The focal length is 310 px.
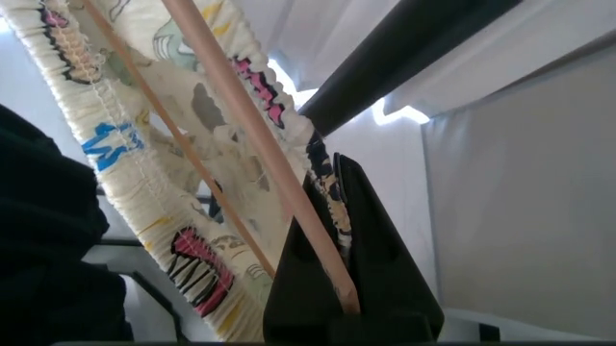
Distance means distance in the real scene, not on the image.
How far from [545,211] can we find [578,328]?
330mm

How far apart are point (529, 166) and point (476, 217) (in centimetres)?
25.4

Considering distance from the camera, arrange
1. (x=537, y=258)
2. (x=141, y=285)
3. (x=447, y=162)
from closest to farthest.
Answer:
1. (x=141, y=285)
2. (x=537, y=258)
3. (x=447, y=162)

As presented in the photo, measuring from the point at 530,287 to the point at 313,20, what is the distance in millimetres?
1046

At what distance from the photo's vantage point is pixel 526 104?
1.03 metres

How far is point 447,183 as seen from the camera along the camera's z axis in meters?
1.28

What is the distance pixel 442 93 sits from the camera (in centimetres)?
115.8

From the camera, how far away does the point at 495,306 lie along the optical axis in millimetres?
1058

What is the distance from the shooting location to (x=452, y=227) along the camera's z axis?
1230 millimetres

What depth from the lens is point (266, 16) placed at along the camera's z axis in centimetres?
82.5

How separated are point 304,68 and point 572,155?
2.842ft

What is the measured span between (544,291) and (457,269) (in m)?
0.30

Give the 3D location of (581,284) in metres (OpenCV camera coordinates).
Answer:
(0.774, 0.319, 0.856)

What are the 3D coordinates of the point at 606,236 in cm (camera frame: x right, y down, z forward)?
(81.0, 17.7, 82.1)

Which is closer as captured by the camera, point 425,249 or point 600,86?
point 600,86

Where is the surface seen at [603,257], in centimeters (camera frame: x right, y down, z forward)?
(80.2, 23.1, 82.1)

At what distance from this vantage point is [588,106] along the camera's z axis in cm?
88.2

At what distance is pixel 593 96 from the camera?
0.87 m

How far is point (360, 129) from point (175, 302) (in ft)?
2.90

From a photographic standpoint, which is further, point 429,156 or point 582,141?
point 429,156

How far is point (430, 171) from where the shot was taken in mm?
1355

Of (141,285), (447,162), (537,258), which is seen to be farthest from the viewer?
(447,162)

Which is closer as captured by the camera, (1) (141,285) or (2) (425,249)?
(1) (141,285)
